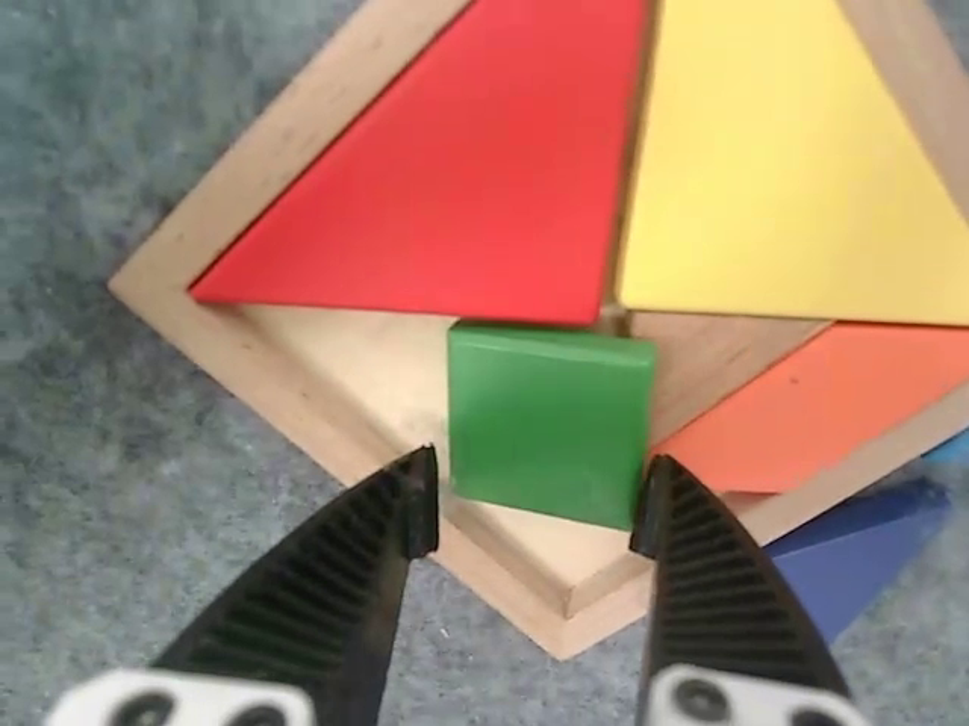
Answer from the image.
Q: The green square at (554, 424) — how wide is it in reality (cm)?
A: 3.5cm.
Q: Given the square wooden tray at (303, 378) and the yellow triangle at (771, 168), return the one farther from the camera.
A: The square wooden tray.
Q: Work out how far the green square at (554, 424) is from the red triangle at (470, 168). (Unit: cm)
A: 4.5cm.
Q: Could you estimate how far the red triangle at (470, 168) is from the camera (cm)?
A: 10.3cm.
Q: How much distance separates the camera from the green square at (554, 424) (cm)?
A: 11.8cm.
